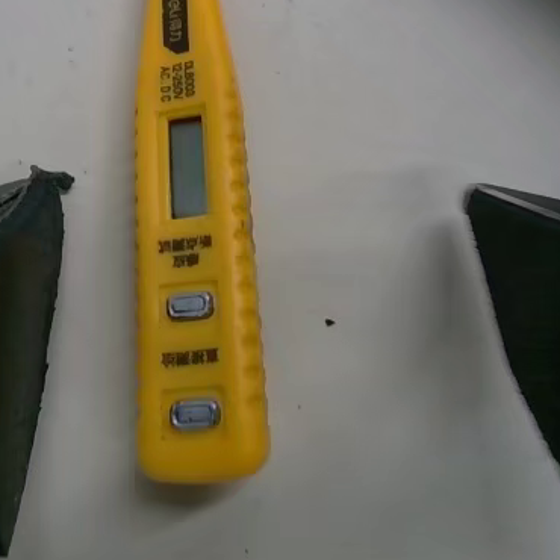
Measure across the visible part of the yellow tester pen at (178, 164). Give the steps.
Physical size: about 1.8 cm
Edge pixels: (136, 164), (245, 164)
Size in the image = 245 - 136 = 109 px
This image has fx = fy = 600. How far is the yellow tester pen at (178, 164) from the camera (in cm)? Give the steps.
Depth = focal length * physical size / size in the image = 600 * 1.8 / 109 = 9.9 cm
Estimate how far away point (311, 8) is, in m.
0.120
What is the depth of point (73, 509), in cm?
8.7
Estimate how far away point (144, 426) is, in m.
0.083
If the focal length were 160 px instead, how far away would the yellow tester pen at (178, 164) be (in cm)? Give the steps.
Depth = focal length * physical size / size in the image = 160 * 1.8 / 109 = 2.6 cm
